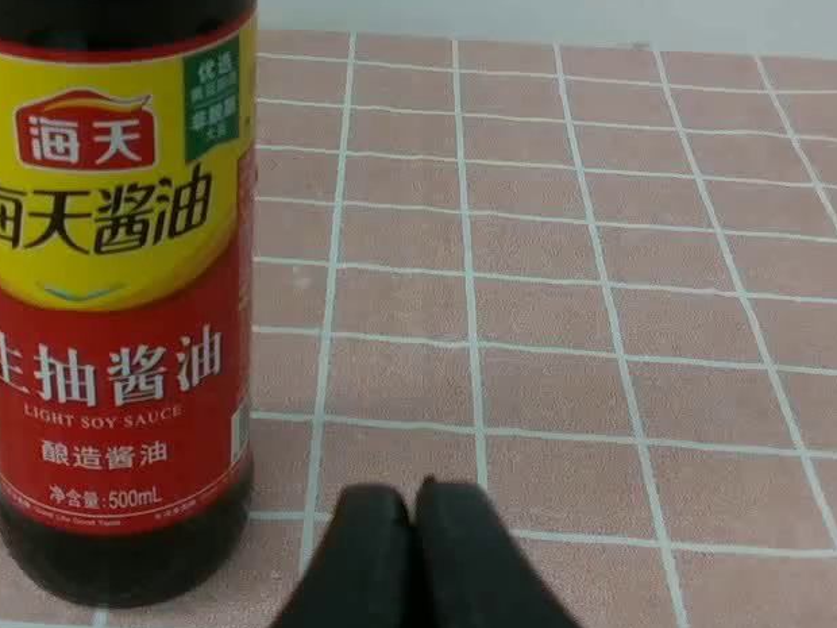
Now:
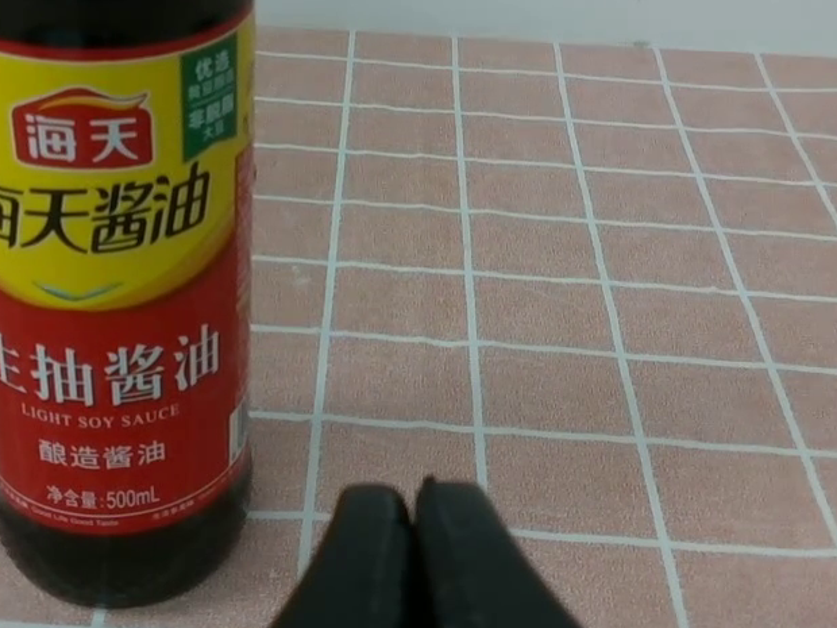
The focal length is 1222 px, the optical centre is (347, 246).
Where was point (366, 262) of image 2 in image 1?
[367, 263]
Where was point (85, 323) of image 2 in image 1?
[88, 324]
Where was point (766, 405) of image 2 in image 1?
[765, 406]
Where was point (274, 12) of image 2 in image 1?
[276, 14]
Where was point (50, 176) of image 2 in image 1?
[54, 177]
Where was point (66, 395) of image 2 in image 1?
[69, 395]
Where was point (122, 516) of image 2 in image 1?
[124, 516]
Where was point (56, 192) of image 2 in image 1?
[59, 193]
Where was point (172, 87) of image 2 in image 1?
[174, 89]
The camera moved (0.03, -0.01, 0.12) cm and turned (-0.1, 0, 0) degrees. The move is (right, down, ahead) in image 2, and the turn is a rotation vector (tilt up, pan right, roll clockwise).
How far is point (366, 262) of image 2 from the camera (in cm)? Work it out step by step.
In image 1: (367, 263)
Lens distortion: small
Without the rotation = (367, 263) rotated by (0.1, 0, 0) degrees = (367, 261)
Shift in x = 367 - 366 = 1 px, too small to triangulate
Depth by eye ~ 41.2 cm
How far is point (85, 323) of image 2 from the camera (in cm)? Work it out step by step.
In image 1: (88, 324)
Lens distortion: small
Without the rotation = (88, 324) rotated by (0.1, 0, 0) degrees = (88, 322)
Shift in x = 88 - 85 = 3 px, too small to triangulate
Depth by eye ~ 22.8 cm
